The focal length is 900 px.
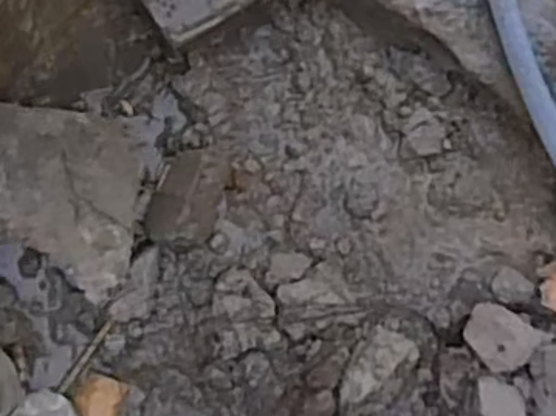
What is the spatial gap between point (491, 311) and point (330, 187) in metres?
0.154

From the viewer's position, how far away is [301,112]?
28.52 inches

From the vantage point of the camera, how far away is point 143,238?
699 mm

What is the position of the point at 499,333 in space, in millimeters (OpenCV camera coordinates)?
(167, 95, 700)

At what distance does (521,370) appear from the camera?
0.714m

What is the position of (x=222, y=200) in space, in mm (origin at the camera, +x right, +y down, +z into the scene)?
(-45, -6, 715)

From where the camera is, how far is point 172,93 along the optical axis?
729 mm

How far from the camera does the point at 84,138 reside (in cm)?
65.8

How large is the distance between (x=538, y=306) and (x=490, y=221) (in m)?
0.075

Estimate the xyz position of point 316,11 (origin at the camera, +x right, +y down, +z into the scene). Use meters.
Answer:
(0.031, -0.159, 0.727)

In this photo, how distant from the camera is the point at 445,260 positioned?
0.725 m

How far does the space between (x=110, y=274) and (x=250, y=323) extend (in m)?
0.112

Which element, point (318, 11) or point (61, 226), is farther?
point (318, 11)

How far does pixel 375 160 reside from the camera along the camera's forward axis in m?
0.719

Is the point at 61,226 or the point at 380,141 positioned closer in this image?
the point at 61,226

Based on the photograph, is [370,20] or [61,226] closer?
[61,226]

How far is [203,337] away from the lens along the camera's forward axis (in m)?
0.702

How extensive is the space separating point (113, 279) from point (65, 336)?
8.5 cm

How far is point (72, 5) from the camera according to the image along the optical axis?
0.702 m

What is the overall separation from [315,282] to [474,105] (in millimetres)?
184

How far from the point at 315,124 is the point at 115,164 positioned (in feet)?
0.549
